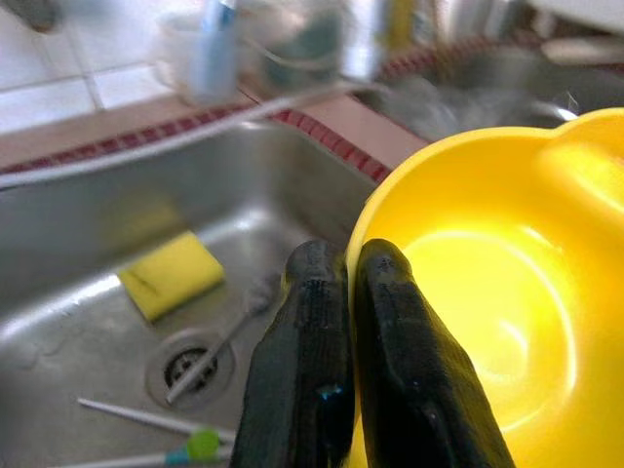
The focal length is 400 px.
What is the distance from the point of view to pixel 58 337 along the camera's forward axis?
38.7 cm

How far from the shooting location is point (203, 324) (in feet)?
1.353

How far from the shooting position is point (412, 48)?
575 mm

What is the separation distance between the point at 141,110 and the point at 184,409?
30.3 centimetres

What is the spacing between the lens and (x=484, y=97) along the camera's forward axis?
0.642m

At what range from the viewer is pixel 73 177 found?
344mm

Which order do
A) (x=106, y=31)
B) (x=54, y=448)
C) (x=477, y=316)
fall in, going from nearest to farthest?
(x=477, y=316) → (x=54, y=448) → (x=106, y=31)

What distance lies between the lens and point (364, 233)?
3.80 inches

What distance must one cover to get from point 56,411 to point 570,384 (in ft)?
1.294

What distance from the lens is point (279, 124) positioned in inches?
16.69

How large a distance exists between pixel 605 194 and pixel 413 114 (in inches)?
17.52

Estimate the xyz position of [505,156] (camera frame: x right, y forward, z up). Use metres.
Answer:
(0.058, 0.121, 0.023)

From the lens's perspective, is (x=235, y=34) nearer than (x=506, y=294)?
No

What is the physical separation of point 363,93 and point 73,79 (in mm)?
305

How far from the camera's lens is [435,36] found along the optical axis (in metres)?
0.578

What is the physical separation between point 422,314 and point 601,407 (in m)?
0.107

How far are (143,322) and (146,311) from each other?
17 millimetres

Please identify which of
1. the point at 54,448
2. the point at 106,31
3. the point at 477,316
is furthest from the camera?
the point at 106,31

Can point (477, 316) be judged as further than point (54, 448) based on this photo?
No

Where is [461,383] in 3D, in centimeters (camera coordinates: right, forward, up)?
(2.2, 6.0, -2.3)

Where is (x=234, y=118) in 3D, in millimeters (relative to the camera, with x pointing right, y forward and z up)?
(-86, 411, 119)

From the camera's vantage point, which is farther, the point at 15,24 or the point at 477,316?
the point at 15,24

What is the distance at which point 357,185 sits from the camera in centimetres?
37.7
